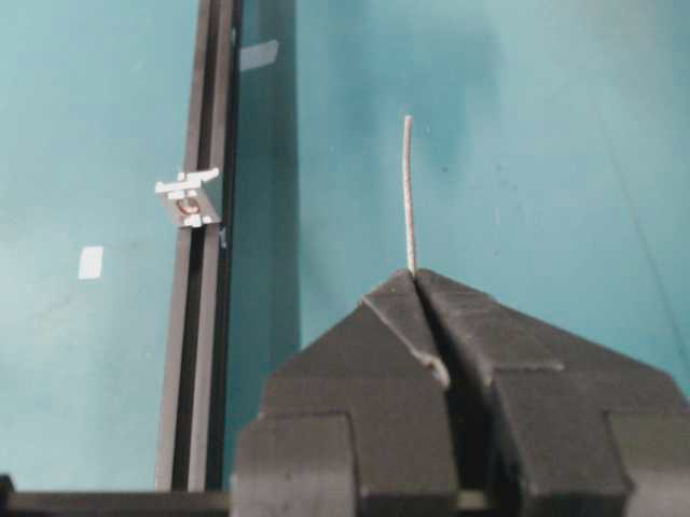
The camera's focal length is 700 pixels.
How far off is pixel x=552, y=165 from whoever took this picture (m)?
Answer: ~0.341 m
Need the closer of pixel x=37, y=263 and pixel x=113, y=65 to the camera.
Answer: pixel x=37, y=263
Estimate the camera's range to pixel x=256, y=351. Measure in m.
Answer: ~0.315 m
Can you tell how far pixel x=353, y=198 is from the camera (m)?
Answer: ~0.349 m
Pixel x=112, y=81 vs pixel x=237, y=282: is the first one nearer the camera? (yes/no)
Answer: no
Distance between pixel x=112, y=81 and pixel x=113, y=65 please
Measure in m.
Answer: ~0.014 m
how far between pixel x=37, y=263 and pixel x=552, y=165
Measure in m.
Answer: ~0.263 m
